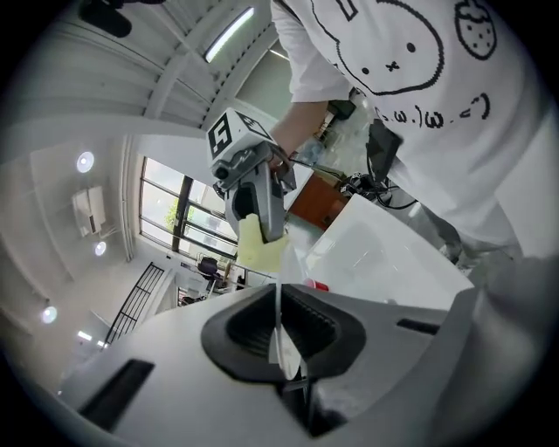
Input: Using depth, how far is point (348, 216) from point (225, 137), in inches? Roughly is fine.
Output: They're about 20 in apart.
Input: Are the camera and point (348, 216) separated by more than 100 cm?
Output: No.
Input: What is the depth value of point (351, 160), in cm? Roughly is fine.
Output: 202 cm, roughly.
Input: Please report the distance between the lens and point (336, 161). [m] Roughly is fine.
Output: Its depth is about 2.38 m.
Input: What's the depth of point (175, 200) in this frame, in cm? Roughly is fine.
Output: The depth is 373 cm.
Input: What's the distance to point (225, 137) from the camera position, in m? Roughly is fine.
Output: The camera is 0.15 m from point (225, 137).
